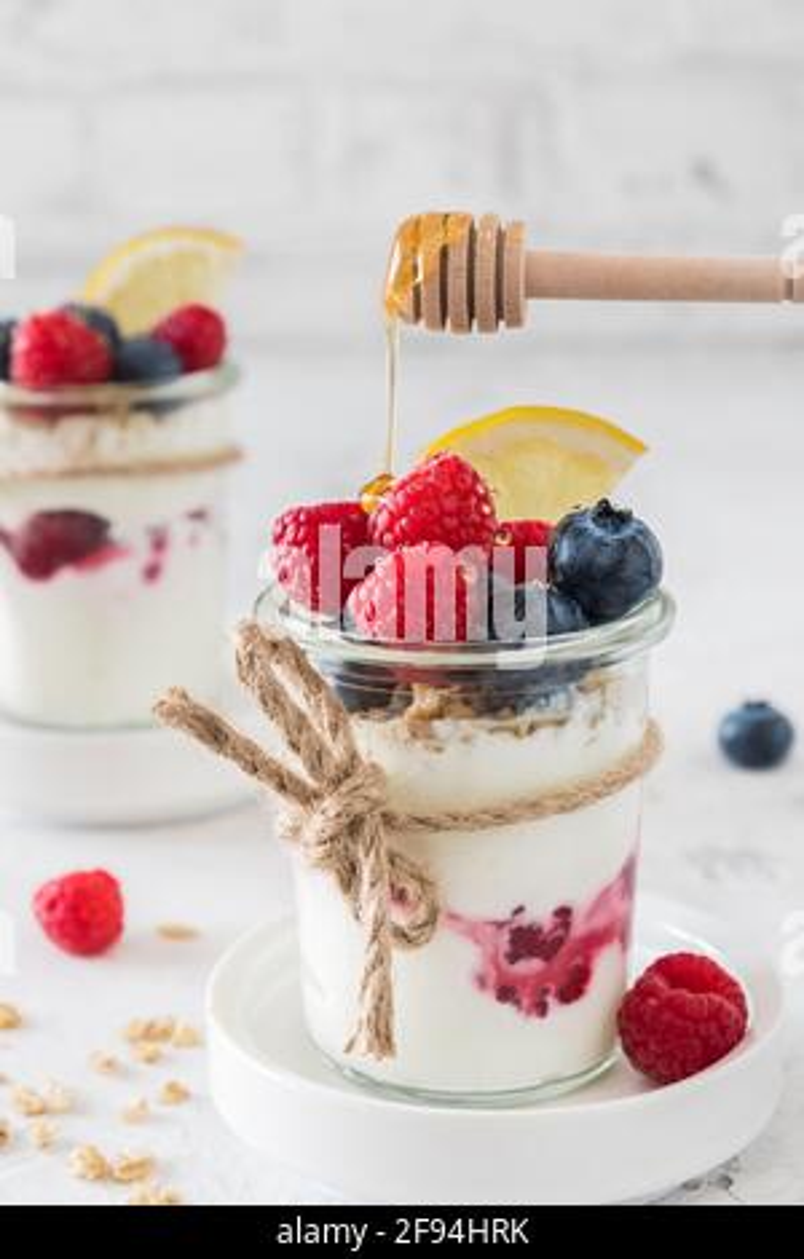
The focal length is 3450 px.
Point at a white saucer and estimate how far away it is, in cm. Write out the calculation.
Location: (486, 1139)
Opposite edges: (213, 1091), (775, 1102)
Size in the image = √((775 − 213)² + (1102 − 1091)²) = 562 px
Physical size ≈ 11.0 cm
Depth = focal length × physical size / size in the image = 3450 × 11.0 / 562 = 67.5 cm
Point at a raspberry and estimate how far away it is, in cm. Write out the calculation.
Location: (682, 1019)
Opposite edges: (633, 1064), (730, 976)
Size in the image = √((730 − 633)² + (1064 − 976)²) = 131 px
Physical size ≈ 2.6 cm
Depth = focal length × physical size / size in the image = 3450 × 2.6 / 131 = 68.5 cm
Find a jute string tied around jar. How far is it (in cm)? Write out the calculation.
Location: (360, 810)
Opposite edges: (172, 692), (435, 885)
Size in the image = √((435 − 172)² + (885 − 692)²) = 326 px
Physical size ≈ 6.3 cm
Depth = focal length × physical size / size in the image = 3450 × 6.3 / 326 = 66.7 cm
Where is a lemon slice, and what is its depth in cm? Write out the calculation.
Location: (542, 459)
Opposite edges: (424, 454), (633, 462)
Size in the image = √((633 − 424)² + (462 − 454)²) = 209 px
Physical size ≈ 4.3 cm
Depth = focal length × physical size / size in the image = 3450 × 4.3 / 209 = 71.0 cm
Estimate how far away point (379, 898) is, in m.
0.664
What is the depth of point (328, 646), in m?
0.668
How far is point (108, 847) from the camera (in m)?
0.884
